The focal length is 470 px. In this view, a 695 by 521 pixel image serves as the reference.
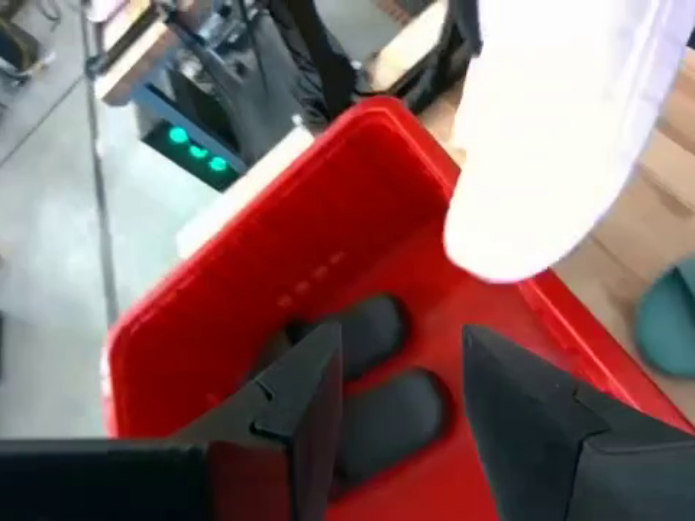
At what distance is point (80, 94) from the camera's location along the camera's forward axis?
4.336m

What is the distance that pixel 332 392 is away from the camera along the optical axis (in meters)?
0.088

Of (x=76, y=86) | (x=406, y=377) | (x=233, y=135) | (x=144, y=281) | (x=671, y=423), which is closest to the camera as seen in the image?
(x=671, y=423)

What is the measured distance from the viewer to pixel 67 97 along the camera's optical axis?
446.6 cm

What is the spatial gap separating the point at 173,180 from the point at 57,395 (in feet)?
4.459

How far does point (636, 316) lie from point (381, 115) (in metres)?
0.310

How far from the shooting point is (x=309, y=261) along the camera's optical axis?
1.913ft

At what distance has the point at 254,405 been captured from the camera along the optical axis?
0.216 feet

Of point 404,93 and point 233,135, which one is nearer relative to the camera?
point 404,93

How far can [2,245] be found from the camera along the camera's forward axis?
3.869 metres

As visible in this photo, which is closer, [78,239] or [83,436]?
[83,436]

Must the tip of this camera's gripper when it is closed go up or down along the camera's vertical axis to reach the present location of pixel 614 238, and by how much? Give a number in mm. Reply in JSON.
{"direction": "up", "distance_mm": 44}

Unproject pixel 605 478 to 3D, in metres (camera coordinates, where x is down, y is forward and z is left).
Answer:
(0.025, 0.052, -0.030)

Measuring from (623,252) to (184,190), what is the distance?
2.573m

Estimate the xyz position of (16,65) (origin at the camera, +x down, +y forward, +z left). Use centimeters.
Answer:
(-192.0, 472.8, 326.0)

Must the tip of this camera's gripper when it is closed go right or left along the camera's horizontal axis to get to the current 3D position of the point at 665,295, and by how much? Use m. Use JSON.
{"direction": "right", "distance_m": 0.281}

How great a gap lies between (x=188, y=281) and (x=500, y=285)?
0.352 m

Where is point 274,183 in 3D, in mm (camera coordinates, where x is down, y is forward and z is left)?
(-82, 501, 77)

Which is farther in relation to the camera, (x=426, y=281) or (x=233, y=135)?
(x=233, y=135)

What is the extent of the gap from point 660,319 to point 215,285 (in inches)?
18.20

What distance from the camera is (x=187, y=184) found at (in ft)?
8.946

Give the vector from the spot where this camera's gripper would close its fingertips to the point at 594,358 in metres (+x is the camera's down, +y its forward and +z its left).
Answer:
(0.037, 0.159, -0.131)

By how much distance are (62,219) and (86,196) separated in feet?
0.850

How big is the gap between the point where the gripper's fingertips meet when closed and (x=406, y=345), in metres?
0.466

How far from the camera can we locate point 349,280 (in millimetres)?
639

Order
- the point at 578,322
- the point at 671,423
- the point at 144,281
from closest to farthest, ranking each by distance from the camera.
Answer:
the point at 671,423, the point at 578,322, the point at 144,281

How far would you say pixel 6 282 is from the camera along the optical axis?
354.6cm
